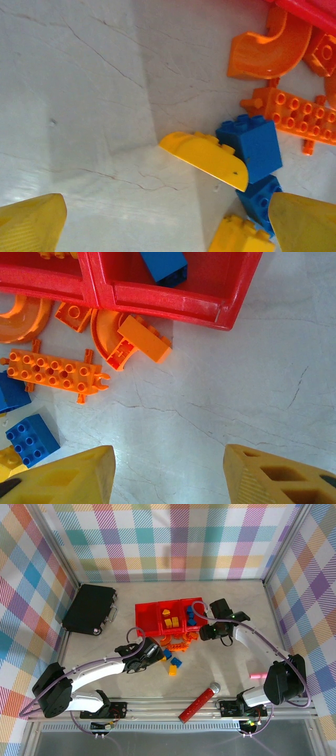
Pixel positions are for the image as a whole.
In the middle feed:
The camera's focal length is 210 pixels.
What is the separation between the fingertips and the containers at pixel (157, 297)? It measures 0.130 m.
